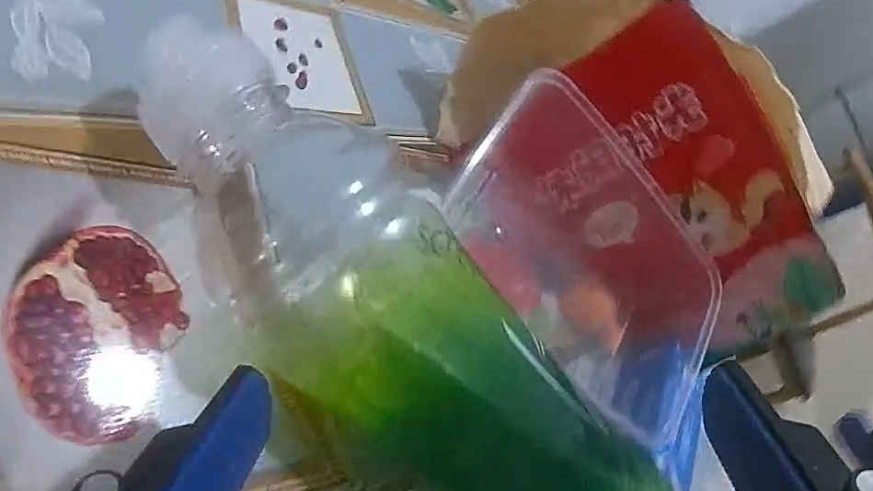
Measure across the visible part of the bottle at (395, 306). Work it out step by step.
Actual span ≈ 5.8 cm
Edges: (296, 389), (464, 250)
Span in the image = √((464 − 296)² + (389 − 250)²) = 218 px
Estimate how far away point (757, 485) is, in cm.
8.6
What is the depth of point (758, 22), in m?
2.09
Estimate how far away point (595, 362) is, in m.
0.31
